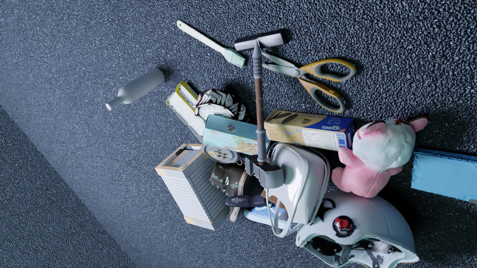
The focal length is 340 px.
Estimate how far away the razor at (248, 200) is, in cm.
101.3
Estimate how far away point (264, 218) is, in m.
1.025
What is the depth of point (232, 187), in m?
1.057
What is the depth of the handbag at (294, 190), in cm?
82.7
